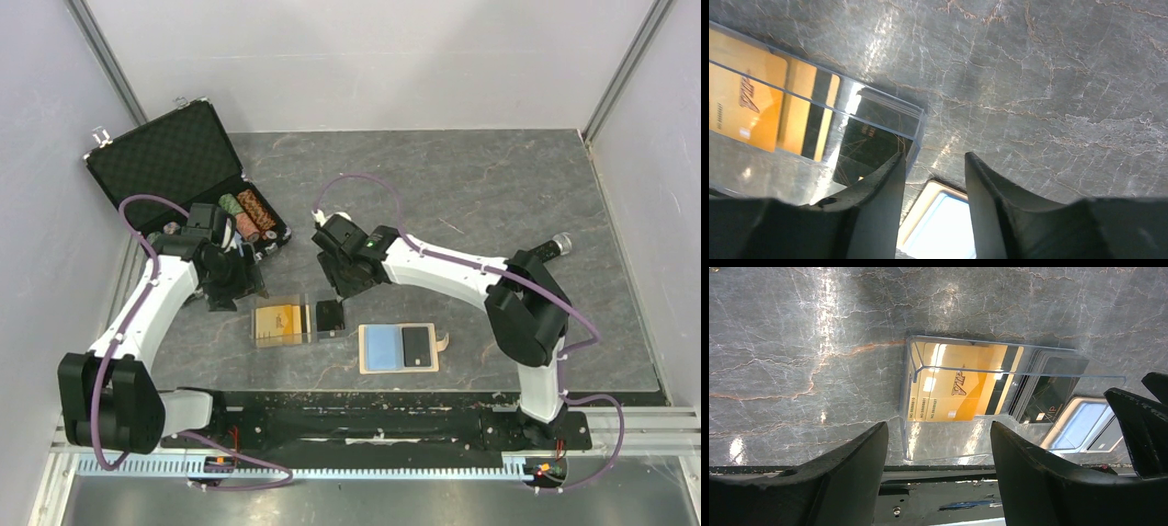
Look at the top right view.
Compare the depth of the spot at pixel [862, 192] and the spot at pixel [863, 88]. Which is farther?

The spot at pixel [863, 88]

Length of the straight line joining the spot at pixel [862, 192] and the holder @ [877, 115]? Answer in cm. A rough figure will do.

~13 cm

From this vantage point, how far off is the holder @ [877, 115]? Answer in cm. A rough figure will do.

~20 cm

